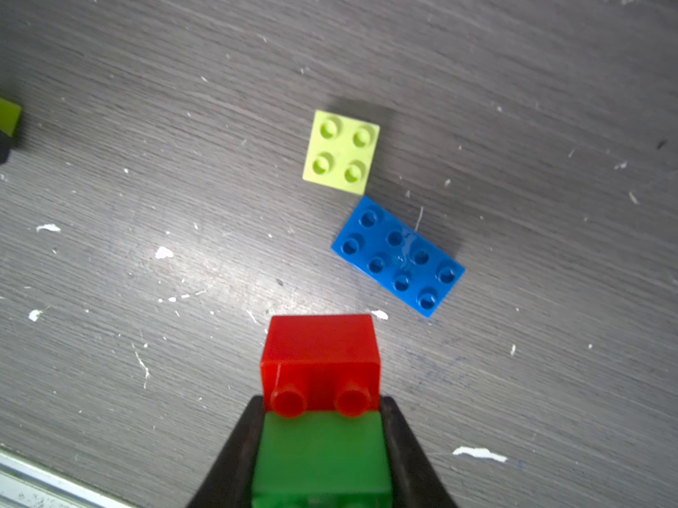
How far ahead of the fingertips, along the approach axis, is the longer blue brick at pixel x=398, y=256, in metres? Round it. Estimated 0.07 metres.
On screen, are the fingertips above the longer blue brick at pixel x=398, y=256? No.
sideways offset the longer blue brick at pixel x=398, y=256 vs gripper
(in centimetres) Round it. Close to 3 centimetres to the right.
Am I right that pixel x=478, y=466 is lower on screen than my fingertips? Yes.
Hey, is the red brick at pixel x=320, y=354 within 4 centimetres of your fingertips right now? Yes.
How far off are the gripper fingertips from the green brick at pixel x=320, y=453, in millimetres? I'd put it at 24 millimetres.
